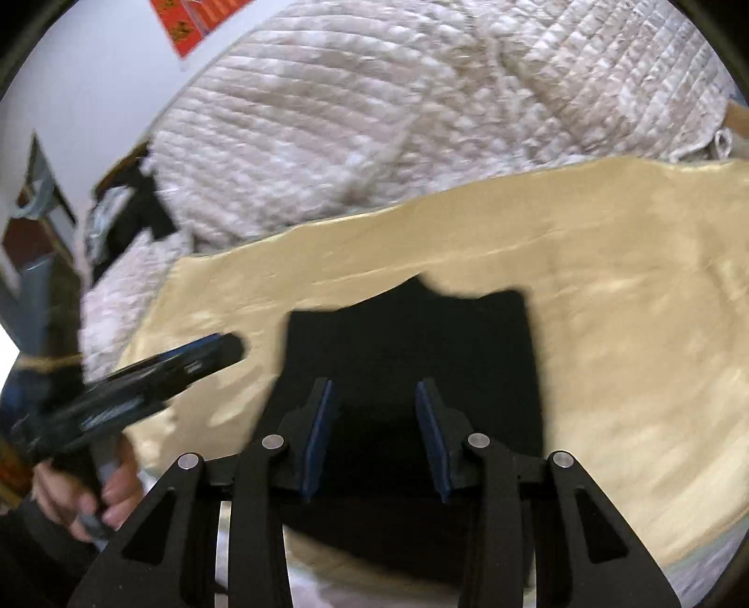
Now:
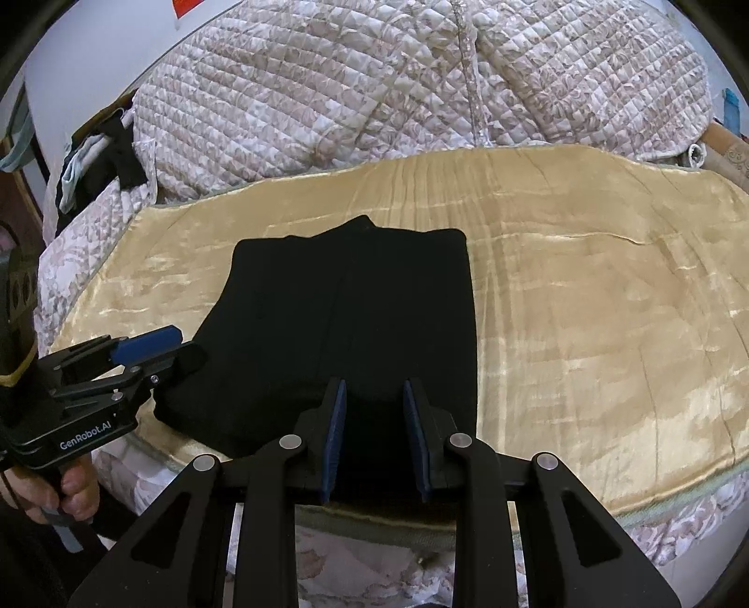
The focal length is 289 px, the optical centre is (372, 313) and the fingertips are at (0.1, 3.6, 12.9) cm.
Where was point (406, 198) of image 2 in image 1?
[456, 243]
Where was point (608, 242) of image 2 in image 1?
[664, 280]
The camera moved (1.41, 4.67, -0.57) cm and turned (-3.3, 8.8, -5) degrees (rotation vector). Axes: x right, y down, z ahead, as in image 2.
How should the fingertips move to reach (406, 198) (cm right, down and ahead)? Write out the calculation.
Match in image 1: (456, 243)
Lens distortion: too large to triangulate
Depth by eye ≈ 31.1 cm
Right of the camera ≈ 3.8 cm
Down from the camera ≈ -13.2 cm
Offset = (right, down, depth) − fingertips = (3.8, -13.2, 31.1) − (0.1, 3.6, 12.9) = (3.7, -16.8, 18.2) cm
Between the fingers? no
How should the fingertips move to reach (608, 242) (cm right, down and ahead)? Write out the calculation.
Match in image 1: (664, 280)
Lens distortion: too large to triangulate
Depth by eye ≈ 18.4 cm
Right of the camera ≈ 20.6 cm
Down from the camera ≈ -6.2 cm
Offset = (right, down, depth) − fingertips = (20.6, -6.2, 18.4) − (0.1, 3.6, 12.9) = (20.5, -9.8, 5.5) cm
Between the fingers? no
